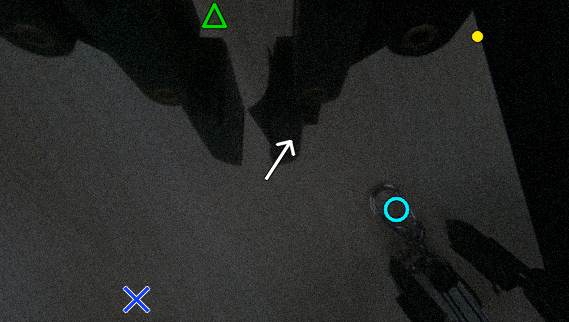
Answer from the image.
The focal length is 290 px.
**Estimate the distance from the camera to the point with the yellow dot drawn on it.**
approx. 16.8 cm

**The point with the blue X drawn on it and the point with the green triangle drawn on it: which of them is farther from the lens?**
the point with the blue X drawn on it

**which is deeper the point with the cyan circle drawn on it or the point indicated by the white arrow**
the point with the cyan circle drawn on it

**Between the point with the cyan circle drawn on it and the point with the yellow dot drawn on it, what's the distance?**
approx. 11.2 cm

